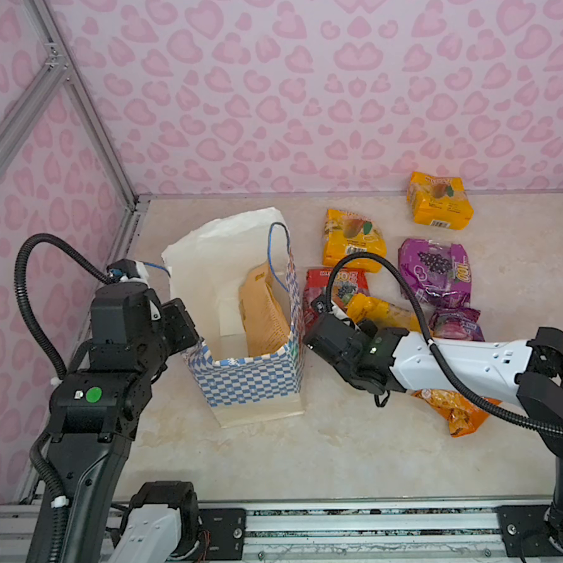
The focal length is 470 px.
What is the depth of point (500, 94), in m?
1.05
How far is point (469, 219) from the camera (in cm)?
113.3
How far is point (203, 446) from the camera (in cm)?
84.0
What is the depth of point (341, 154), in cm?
117.0
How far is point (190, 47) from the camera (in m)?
0.96
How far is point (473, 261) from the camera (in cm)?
110.4
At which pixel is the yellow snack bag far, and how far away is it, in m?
(434, 200), 1.109 m
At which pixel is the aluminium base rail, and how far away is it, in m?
(472, 543), 0.745 m
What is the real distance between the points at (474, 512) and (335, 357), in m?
0.37
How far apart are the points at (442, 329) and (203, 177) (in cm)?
70.0
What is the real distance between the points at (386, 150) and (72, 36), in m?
0.71
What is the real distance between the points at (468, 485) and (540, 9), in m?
0.89
